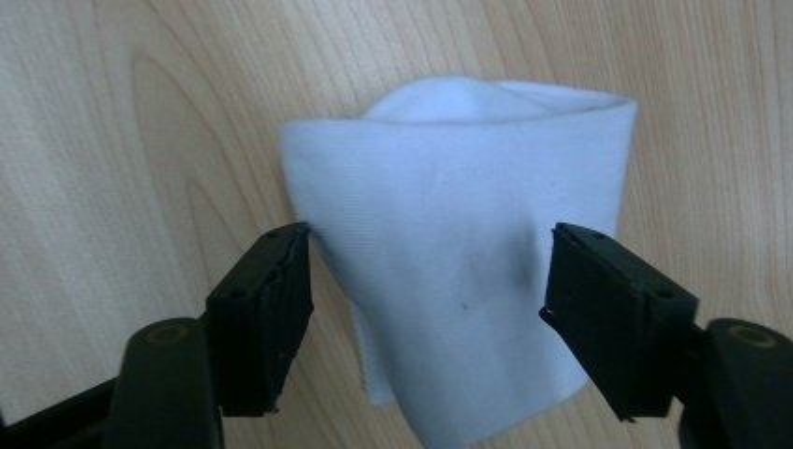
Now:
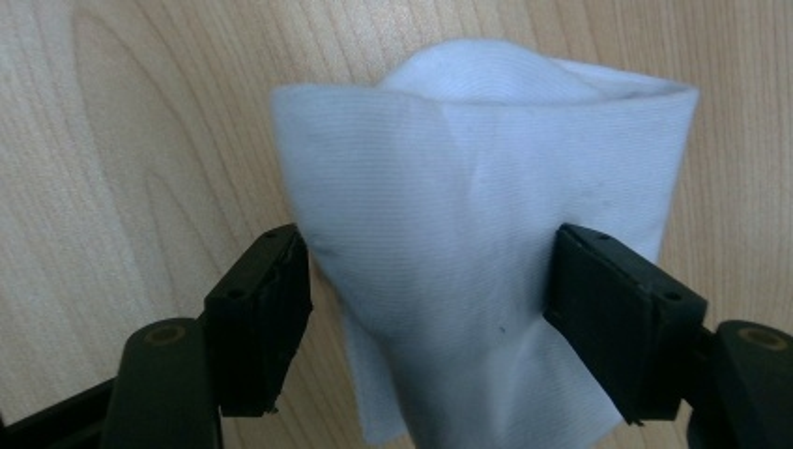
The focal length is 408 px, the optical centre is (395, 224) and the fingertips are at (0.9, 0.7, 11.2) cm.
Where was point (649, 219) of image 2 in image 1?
[603, 212]
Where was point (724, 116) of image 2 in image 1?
[661, 124]
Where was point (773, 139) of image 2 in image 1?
[702, 142]
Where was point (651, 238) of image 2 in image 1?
[608, 228]
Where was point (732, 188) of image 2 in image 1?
[673, 183]
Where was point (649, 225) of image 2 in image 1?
[604, 217]
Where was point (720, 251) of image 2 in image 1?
[669, 237]
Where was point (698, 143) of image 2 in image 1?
[642, 146]
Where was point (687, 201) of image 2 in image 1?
[637, 194]
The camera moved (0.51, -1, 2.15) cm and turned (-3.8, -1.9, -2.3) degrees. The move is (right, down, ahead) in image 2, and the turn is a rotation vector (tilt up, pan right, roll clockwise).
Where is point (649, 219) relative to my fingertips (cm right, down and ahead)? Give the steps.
In image 1: (603, 212)
Lens distortion: small
Without the rotation = (603, 212) rotated by (3.8, 1.9, 2.3) degrees = (622, 193)
Disparity in x = 622 - 649 = -27 px
Pixels from centre = 622 - 395 = 227 px
Depth = (focal length × move right - pixels from centre × move ahead) / disparity = (408 × 0.51 - 227 × 2.15) / (-27) = (208.08 - 488.05) / (-27) = -279.97 / (-27) = 10.4 cm
Right of the camera = (x - centre x) × depth / focal length = (649 - 395) × 10.4 / 408 = 6.5 cm
Down from the camera = (y - centre y) × depth / focal length = (219 - 224) × 10.4 / 408 = -0.1 cm
From the fingertips = (right, down, depth) - fingertips = (6.5, -0.1, 10.4) - (0.9, 0.7, 11.2) = (5.6, -0.8, -0.8) cm
Between the fingers? no
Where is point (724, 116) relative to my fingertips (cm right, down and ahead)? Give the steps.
In image 1: (661, 124)
Lens distortion: small
Without the rotation = (661, 124) rotated by (3.8, 1.9, 2.3) degrees = (690, 104)
Disparity in x = 690 - 724 = -34 px
Pixels from centre = 690 - 395 = 295 px
Depth = (focal length × move right - pixels from centre × move ahead) / disparity = (408 × 0.51 - 295 × 2.15) / (-34) = (208.08 - 634.25) / (-34) = -426.17 / (-34) = 12.5 cm
Right of the camera = (x - centre x) × depth / focal length = (724 - 395) × 12.5 / 408 = 10.1 cm
Down from the camera = (y - centre y) × depth / focal length = (116 - 224) × 12.5 / 408 = -3.3 cm
From the fingertips = (right, down, depth) - fingertips = (10.1, -3.3, 12.5) - (0.9, 0.7, 11.2) = (9.2, -4.0, 1.3) cm
Between the fingers? no
